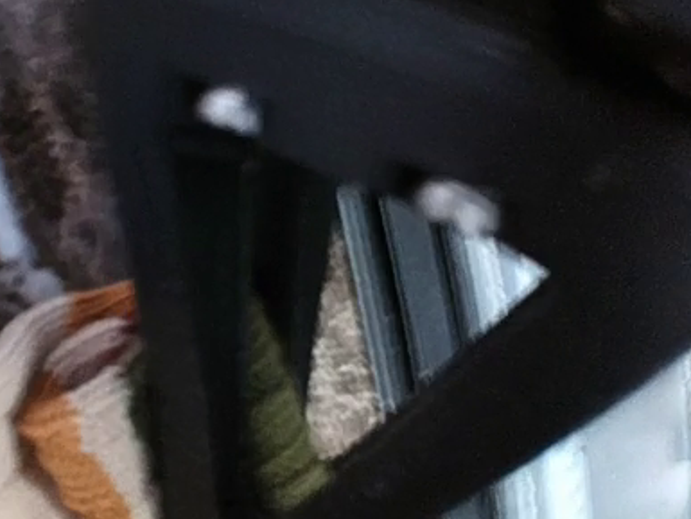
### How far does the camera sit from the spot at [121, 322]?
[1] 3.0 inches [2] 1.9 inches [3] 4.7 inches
1

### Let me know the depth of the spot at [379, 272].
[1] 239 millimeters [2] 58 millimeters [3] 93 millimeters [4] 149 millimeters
4

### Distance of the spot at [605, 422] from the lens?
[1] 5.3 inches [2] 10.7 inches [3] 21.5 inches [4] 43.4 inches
2

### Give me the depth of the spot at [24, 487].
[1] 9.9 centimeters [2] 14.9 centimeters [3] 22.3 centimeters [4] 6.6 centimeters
4

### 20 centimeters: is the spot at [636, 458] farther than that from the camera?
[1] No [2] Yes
2

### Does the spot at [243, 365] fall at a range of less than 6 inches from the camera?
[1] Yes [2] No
1

